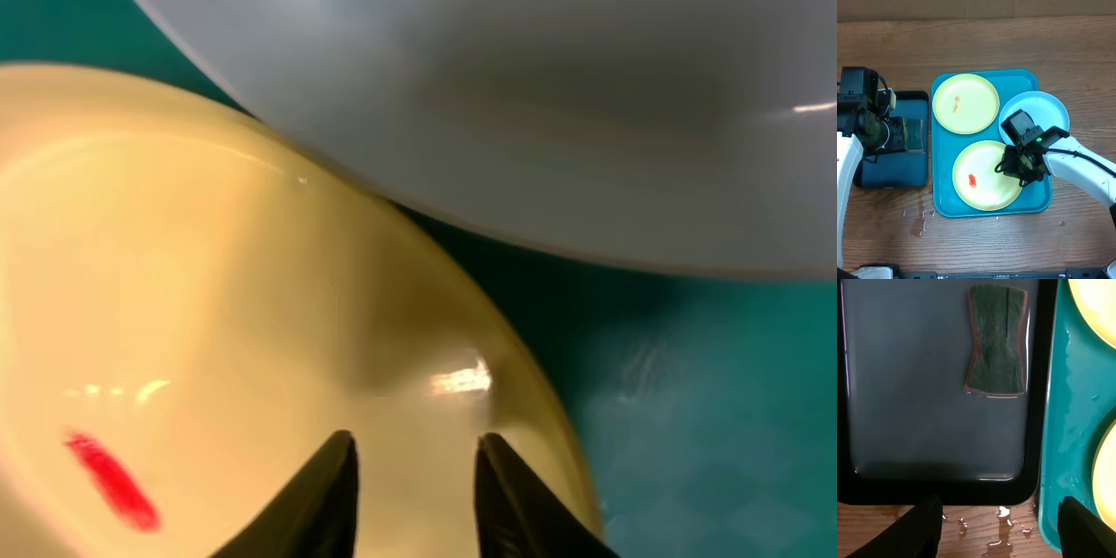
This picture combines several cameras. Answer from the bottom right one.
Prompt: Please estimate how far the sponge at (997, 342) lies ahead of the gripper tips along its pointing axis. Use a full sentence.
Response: The forward distance from the fingertips along the gripper's axis to the sponge at (997, 342) is 151 millimetres.

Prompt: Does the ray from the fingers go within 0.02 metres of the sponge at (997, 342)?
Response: No.

